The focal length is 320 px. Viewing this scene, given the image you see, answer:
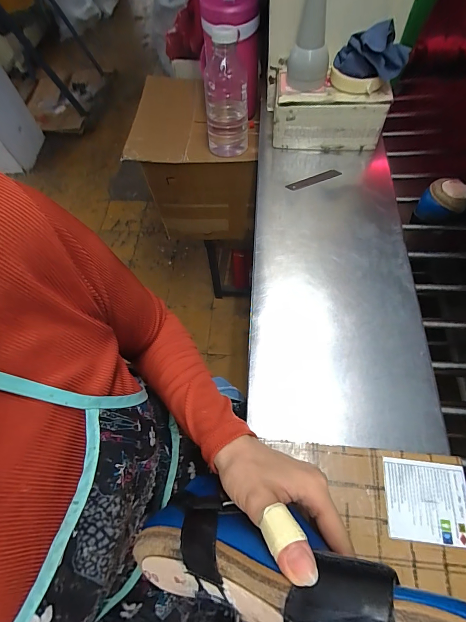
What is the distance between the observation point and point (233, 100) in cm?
69.7

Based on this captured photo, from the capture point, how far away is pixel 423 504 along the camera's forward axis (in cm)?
33.9

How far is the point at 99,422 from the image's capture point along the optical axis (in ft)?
0.683

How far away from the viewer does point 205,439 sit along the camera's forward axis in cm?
27.1

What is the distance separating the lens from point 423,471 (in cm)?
35.3

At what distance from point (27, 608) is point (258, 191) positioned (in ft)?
1.869

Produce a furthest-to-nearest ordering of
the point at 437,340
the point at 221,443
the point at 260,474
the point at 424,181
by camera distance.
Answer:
the point at 437,340, the point at 424,181, the point at 221,443, the point at 260,474

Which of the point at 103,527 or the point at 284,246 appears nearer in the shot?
the point at 103,527

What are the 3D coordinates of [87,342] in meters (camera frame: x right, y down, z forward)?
(-0.096, 0.020, 0.210)

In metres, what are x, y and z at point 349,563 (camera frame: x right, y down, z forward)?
(0.064, 0.139, 0.175)

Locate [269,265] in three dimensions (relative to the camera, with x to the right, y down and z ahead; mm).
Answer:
(58, -72, 499)

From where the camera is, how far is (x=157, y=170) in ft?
2.553

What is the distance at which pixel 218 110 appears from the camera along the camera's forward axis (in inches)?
27.17

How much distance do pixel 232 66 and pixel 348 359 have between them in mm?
610

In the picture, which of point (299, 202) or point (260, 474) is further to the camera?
point (299, 202)

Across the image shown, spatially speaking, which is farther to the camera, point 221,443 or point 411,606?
point 221,443

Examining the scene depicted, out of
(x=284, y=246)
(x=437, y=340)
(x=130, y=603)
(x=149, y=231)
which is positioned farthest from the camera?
(x=149, y=231)

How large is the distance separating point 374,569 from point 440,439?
0.260m

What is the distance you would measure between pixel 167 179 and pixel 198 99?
0.228 m

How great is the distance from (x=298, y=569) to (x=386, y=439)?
0.813 ft

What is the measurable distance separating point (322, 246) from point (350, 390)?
229 millimetres

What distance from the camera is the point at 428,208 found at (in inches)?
21.76

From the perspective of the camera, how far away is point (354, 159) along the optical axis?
61.8cm
